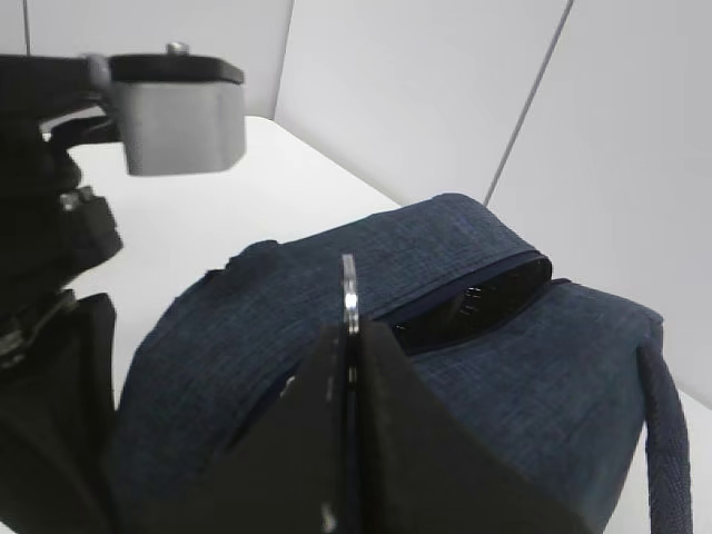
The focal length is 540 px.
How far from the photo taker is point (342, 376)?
0.094 meters

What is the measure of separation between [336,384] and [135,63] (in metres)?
0.127

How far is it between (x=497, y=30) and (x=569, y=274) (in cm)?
26.7

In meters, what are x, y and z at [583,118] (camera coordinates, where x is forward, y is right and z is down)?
(0.532, 0.218, -0.124)

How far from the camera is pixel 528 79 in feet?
1.846

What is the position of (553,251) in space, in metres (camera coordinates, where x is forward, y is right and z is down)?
(0.588, 0.209, 0.005)

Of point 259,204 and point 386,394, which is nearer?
point 386,394

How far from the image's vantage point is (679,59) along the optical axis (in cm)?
46.4

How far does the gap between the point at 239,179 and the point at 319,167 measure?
127 millimetres

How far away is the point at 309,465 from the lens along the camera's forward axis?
0.224ft

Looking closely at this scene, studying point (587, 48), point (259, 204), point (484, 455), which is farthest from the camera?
point (259, 204)

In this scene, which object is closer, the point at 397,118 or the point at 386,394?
the point at 386,394

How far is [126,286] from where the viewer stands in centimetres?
46.6

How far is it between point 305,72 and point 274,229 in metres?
0.326

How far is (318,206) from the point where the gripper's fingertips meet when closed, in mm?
555

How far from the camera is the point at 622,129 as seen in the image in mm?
509

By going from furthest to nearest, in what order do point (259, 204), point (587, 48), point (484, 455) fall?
point (259, 204) > point (587, 48) > point (484, 455)

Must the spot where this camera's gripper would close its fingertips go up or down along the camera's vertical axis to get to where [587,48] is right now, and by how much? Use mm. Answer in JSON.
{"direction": "up", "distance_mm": 211}

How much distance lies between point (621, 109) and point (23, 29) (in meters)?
0.637

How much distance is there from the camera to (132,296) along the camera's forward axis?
1.503 feet

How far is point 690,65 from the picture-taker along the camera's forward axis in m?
0.460

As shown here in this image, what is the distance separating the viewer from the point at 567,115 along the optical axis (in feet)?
1.778

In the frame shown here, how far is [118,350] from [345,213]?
33.1 cm

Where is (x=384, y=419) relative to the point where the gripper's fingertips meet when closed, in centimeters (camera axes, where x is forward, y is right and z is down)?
(-4.1, 0.5, 0.0)

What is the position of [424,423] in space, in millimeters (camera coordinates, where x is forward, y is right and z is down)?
(79, 10, 26)

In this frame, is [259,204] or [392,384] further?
[259,204]

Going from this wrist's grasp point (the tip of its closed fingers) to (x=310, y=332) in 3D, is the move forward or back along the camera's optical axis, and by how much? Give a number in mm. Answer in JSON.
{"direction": "forward", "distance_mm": 33}
